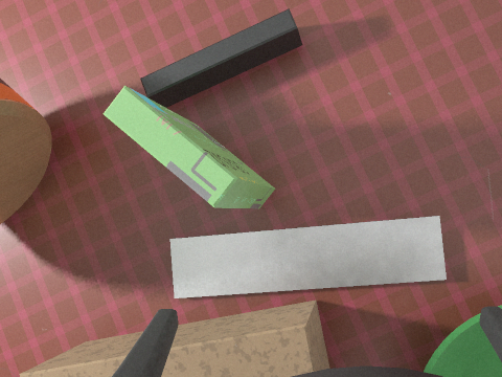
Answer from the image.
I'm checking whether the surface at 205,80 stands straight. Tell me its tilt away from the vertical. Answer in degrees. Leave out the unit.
0

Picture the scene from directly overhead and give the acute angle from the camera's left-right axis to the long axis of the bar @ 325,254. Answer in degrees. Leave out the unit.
5

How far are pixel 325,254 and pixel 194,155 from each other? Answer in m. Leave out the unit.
0.08

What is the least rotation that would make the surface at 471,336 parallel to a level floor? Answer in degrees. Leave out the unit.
48

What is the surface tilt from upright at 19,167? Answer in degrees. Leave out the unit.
0

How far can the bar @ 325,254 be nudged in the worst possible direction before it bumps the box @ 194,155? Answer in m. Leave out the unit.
0.01

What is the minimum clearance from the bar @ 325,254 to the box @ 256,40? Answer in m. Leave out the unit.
0.06

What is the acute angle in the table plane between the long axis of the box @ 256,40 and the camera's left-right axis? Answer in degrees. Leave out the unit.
22

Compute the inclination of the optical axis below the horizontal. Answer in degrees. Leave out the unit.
77

